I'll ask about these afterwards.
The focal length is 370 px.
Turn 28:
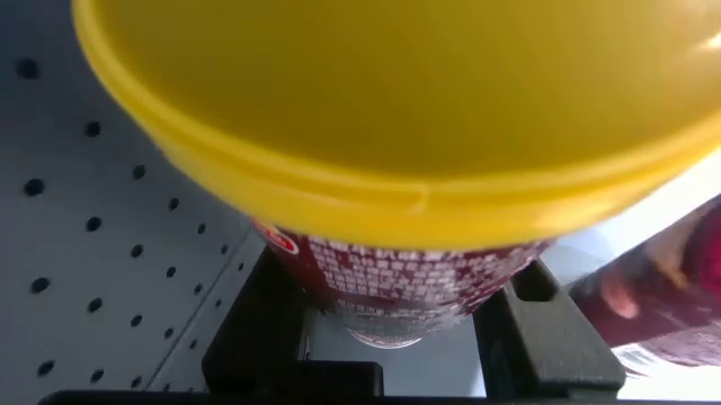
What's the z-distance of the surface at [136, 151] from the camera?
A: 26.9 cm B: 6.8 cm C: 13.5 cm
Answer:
C
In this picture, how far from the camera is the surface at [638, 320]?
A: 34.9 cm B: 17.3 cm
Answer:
B
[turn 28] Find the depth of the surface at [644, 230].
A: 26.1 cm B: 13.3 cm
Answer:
A
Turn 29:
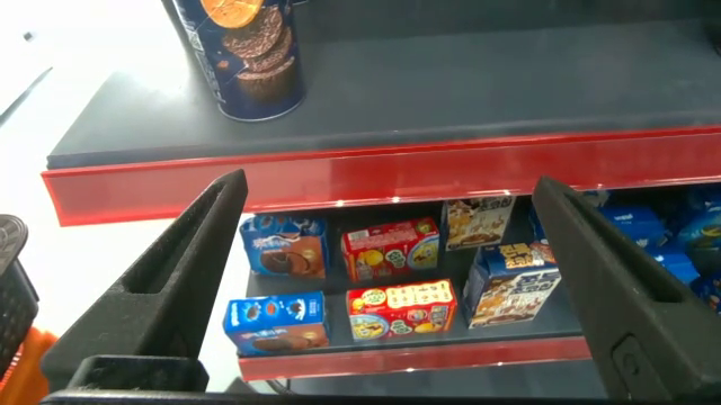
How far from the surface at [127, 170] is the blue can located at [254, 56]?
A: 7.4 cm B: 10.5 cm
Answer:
B
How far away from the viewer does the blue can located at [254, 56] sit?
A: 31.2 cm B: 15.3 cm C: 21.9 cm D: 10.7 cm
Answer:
C
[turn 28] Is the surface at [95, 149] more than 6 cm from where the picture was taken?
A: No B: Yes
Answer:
B
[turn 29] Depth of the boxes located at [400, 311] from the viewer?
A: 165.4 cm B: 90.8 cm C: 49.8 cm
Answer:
C
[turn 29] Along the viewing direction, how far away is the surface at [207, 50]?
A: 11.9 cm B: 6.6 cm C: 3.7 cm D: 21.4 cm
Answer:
D
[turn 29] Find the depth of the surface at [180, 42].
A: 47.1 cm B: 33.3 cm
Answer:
B
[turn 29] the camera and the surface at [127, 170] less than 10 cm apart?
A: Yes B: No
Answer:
B
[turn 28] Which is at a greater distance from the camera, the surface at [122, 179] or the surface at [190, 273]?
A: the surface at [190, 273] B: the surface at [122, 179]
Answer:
A
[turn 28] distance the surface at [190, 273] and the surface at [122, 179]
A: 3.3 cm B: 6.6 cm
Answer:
B
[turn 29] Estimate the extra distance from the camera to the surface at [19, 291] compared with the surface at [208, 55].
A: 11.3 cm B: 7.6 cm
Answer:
B
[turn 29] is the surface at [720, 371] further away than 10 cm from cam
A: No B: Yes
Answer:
A
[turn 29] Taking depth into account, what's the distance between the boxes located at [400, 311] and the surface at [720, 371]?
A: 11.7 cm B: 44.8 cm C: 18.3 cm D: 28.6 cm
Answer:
B
